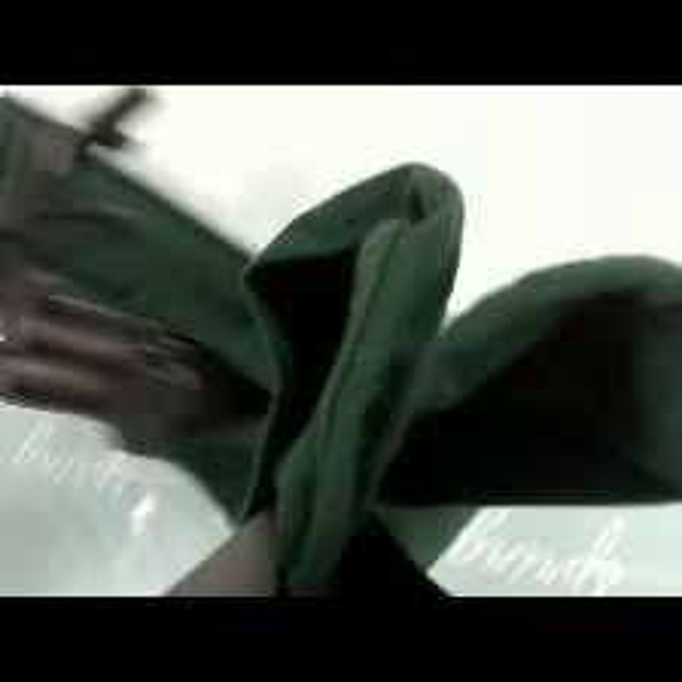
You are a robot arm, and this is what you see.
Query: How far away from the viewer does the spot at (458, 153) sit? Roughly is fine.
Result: 17 inches
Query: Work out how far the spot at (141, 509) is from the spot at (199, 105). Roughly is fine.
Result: 11 inches
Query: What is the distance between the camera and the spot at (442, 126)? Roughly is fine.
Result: 17 inches
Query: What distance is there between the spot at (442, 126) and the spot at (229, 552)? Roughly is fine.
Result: 14 inches
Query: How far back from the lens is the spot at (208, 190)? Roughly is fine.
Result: 19 inches
